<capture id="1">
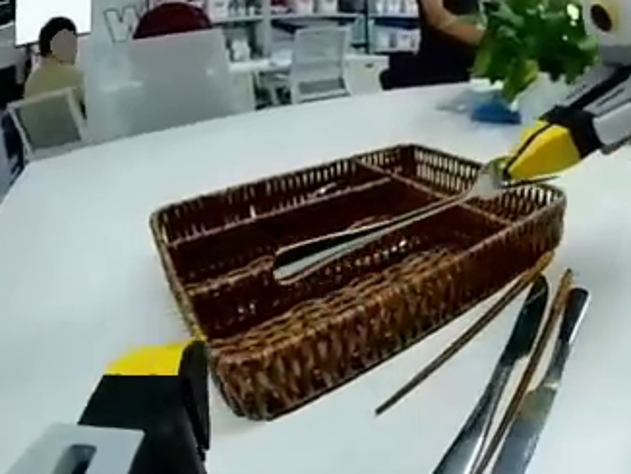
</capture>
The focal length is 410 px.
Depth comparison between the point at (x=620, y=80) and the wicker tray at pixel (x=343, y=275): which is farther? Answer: the wicker tray at pixel (x=343, y=275)
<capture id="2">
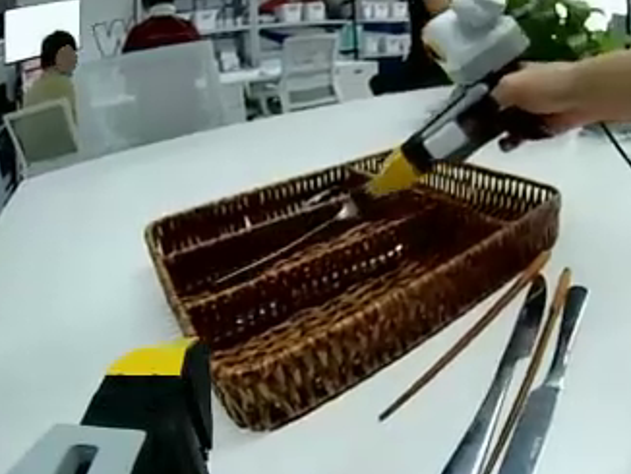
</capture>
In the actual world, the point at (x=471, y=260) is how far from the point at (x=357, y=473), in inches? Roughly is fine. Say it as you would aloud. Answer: seven inches
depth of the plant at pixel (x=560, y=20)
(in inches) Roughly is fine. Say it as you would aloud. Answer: twenty-two inches
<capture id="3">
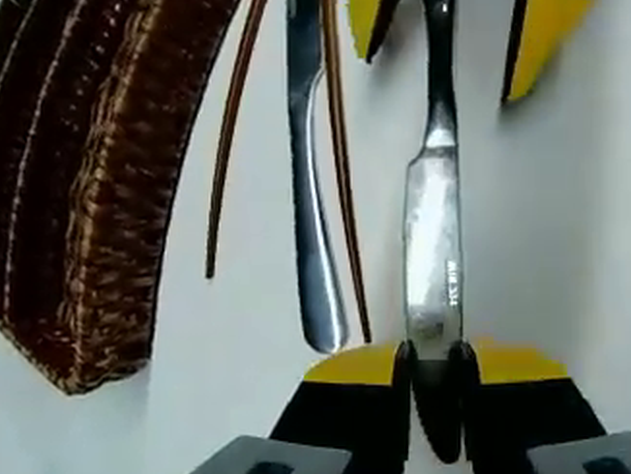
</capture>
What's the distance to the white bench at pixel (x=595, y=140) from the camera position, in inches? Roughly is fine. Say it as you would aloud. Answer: five inches
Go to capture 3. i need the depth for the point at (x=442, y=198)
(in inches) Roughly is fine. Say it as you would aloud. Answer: five inches
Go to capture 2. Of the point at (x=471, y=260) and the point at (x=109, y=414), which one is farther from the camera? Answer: the point at (x=471, y=260)
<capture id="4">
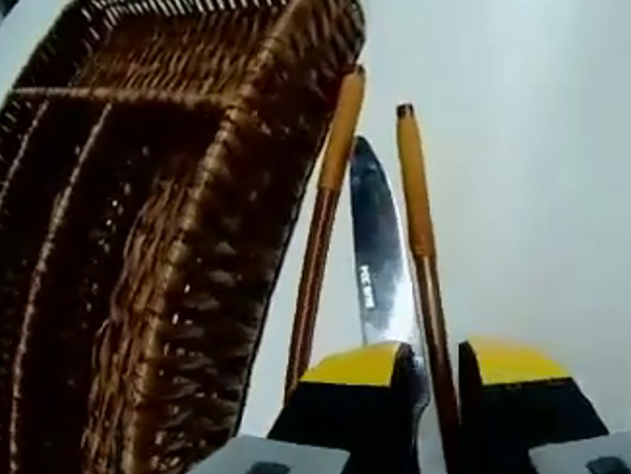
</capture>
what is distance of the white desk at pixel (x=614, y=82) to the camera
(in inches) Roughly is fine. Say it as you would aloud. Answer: five inches
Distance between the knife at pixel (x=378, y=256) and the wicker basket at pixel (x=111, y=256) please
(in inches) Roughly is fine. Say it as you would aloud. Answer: five inches
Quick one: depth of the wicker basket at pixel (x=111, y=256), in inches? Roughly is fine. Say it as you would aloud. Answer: seven inches
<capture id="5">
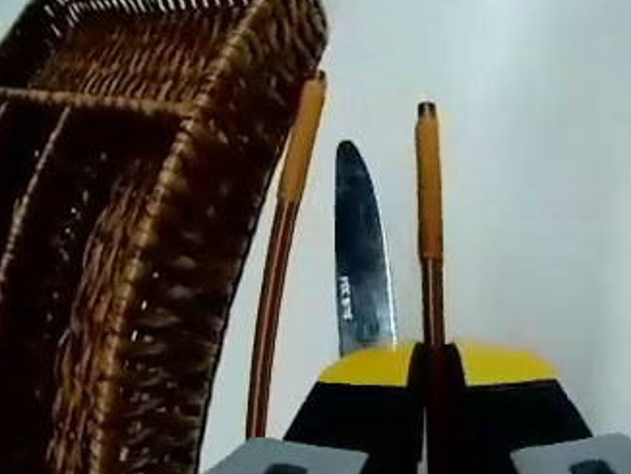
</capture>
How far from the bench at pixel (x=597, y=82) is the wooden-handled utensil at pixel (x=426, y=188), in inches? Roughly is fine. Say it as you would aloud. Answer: four inches
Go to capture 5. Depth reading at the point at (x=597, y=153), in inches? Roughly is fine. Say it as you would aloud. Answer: five inches
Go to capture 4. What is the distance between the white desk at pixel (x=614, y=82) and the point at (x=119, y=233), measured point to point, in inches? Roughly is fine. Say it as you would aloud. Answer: nine inches
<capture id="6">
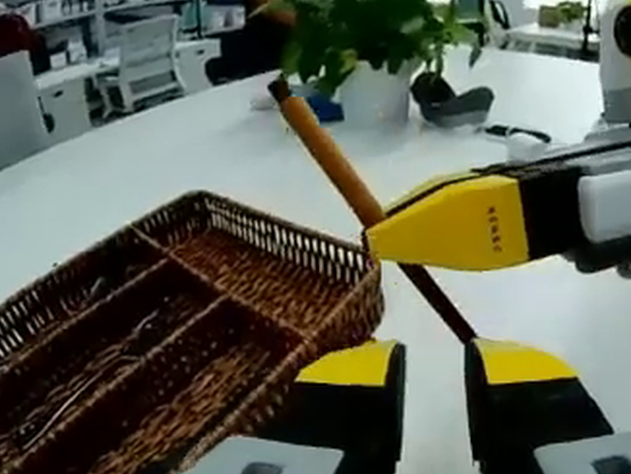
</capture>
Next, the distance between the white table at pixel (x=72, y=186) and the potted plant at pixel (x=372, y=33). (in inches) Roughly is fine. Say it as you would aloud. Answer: twenty-three inches
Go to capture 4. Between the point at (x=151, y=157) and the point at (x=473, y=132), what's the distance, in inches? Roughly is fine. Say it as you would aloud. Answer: six inches
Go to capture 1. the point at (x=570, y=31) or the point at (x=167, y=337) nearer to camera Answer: the point at (x=167, y=337)
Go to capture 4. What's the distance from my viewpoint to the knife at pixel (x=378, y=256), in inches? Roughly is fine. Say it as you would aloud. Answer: five inches
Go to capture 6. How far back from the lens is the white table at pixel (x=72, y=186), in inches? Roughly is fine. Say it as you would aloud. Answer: twenty-five inches
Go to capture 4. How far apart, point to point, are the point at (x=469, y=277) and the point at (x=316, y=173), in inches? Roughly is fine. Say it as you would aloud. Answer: three inches
